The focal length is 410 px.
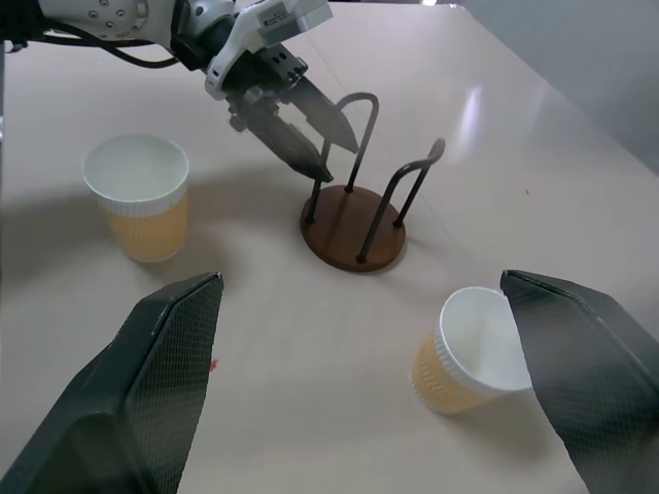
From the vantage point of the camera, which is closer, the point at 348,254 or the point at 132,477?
the point at 132,477

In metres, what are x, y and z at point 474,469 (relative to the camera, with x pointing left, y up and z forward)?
(-0.109, -0.162, 0.292)

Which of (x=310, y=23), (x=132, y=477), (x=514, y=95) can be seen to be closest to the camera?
(x=132, y=477)

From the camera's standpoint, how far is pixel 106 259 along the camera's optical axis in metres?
0.336

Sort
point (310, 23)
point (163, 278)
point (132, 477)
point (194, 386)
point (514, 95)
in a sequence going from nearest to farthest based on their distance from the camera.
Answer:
1. point (132, 477)
2. point (194, 386)
3. point (310, 23)
4. point (163, 278)
5. point (514, 95)

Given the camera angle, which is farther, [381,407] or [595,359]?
[381,407]

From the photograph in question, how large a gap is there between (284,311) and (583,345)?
0.280 meters

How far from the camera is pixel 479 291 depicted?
0.287 metres

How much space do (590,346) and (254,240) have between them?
0.326m

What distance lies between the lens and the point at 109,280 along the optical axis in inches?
12.84

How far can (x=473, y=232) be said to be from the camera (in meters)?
0.438

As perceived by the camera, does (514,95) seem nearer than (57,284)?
No

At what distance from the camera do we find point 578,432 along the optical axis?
7.4 cm

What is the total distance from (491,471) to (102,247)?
13.91 inches

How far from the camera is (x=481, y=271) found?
1.334 feet

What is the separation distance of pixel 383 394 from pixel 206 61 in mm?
289

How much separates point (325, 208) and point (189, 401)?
33.8cm

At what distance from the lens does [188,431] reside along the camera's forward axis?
7.8 cm

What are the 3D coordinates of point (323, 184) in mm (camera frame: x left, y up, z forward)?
(-1, 66, 434)

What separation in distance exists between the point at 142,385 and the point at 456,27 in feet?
2.935

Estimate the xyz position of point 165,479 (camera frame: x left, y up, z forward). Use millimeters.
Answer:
(27, -39, 68)

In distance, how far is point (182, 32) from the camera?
11.75 inches

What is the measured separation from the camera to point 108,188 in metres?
0.294
